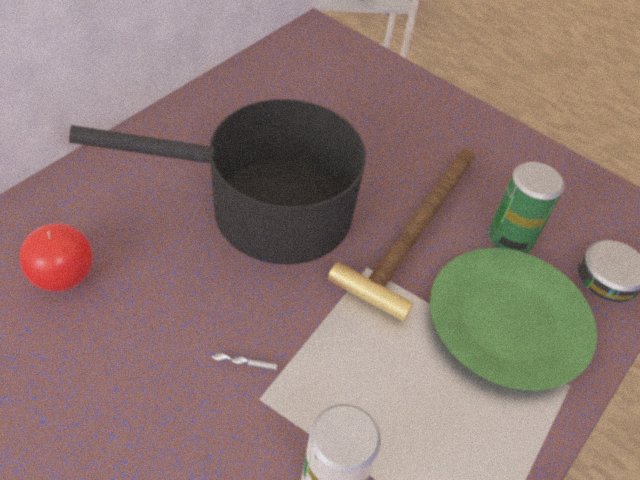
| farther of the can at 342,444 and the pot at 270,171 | the pot |
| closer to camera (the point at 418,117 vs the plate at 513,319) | the plate at 513,319 |
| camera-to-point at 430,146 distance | 1.072 m |
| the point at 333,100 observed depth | 1.121 m |
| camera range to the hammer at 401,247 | 0.903 m |
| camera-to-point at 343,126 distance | 0.925 m |
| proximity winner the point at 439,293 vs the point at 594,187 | the point at 439,293 |
